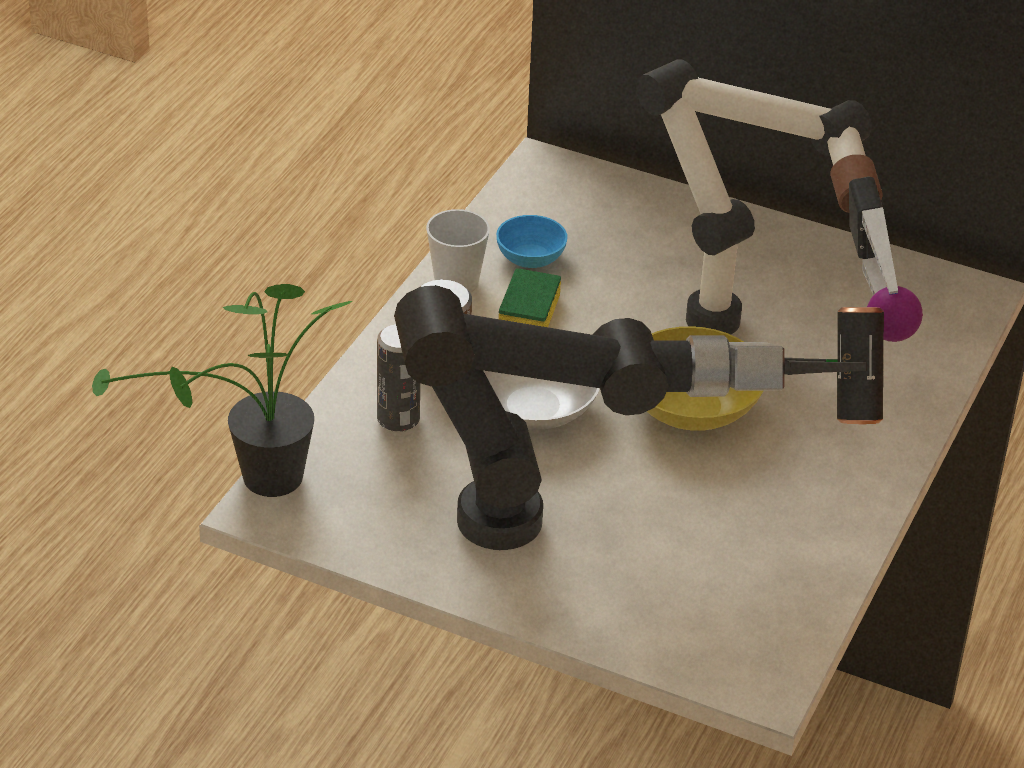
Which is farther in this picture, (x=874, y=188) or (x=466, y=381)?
(x=874, y=188)

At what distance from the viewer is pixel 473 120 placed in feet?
17.013

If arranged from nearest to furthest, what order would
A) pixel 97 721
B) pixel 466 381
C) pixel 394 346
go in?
1. pixel 466 381
2. pixel 394 346
3. pixel 97 721

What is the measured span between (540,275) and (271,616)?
0.999 m

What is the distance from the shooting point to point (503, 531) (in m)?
2.946

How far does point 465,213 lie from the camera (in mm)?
3336

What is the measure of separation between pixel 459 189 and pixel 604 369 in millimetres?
2166

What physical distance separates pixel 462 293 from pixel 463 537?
34.5 cm

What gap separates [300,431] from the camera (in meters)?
2.979

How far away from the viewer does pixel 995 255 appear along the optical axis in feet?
11.277

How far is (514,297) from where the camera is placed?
3.288m

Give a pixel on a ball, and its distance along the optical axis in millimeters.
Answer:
(898,313), 2988 millimeters

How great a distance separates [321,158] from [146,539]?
44.86 inches

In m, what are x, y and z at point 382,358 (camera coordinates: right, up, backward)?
(-0.156, 0.031, -3.055)

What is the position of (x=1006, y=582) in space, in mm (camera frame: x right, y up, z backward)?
(818, -328, -4192)

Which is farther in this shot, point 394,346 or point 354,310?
point 354,310

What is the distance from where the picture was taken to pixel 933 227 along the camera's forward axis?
3.454m

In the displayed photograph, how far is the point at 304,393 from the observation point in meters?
4.500
